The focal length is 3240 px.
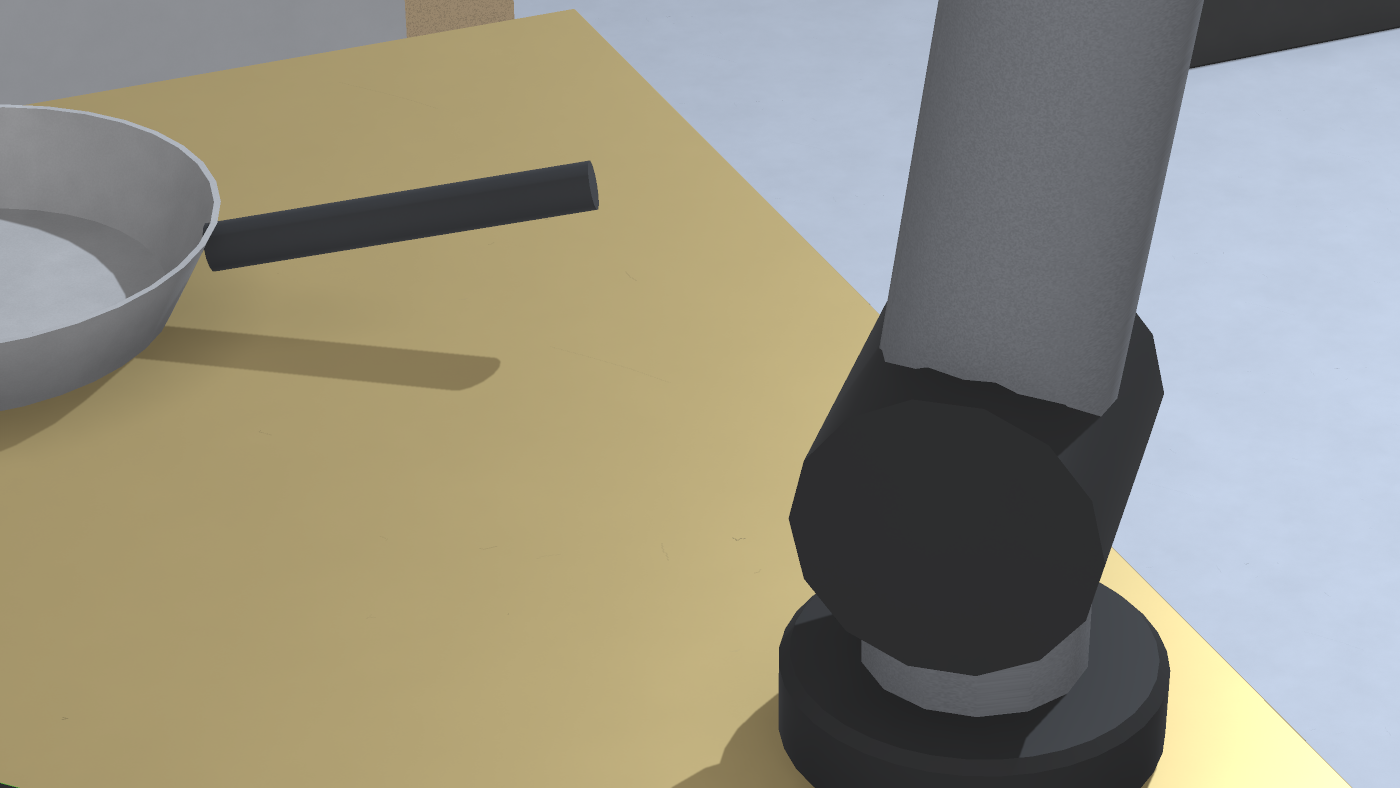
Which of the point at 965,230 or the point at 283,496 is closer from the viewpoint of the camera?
the point at 965,230

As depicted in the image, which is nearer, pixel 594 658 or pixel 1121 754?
pixel 1121 754

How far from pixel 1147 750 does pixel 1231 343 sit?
69.35 inches

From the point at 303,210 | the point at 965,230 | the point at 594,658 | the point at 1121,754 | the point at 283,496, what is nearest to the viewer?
the point at 965,230

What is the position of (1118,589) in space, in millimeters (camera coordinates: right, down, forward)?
(160, 75, 1240)

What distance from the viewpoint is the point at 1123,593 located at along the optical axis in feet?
4.059

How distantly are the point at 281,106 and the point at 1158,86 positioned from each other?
72.0cm

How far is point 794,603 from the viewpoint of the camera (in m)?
1.233

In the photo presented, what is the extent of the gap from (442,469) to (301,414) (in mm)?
77

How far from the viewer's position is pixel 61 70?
199.4 cm

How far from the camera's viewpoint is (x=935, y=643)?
1077mm

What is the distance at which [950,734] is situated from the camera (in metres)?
1.100

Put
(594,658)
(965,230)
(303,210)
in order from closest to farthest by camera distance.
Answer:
(965,230)
(594,658)
(303,210)

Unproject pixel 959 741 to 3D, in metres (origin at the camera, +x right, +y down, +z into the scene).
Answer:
(0.088, 0.118, 1.097)

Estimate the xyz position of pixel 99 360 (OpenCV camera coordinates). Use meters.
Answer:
(-0.255, -0.014, 1.373)

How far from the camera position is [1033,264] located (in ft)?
3.339

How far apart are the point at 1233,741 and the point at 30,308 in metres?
0.584

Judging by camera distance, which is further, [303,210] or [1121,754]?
[303,210]

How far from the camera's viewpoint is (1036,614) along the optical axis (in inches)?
41.73

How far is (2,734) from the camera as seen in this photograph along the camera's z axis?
1164 millimetres

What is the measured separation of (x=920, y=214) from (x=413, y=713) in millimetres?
281

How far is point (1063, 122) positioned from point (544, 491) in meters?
0.379

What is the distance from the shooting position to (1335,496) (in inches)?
103.33
